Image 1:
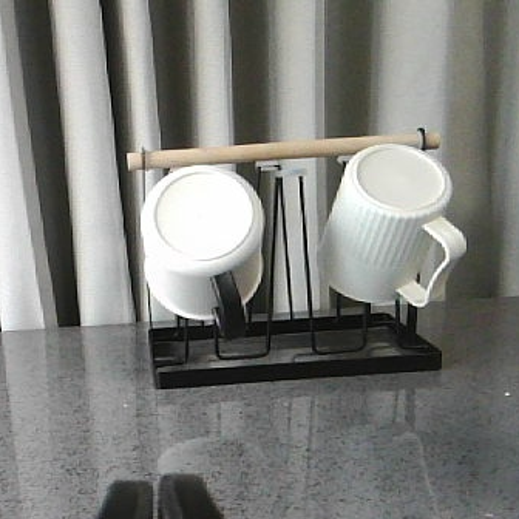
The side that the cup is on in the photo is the right.
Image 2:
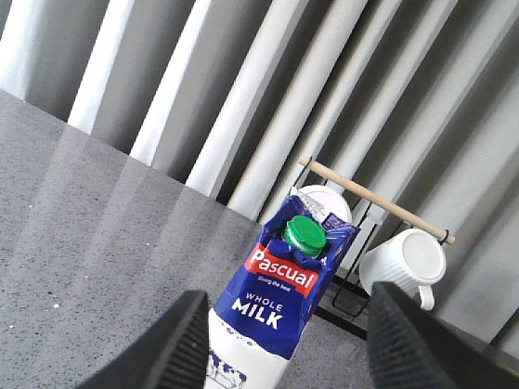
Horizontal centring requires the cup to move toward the left.
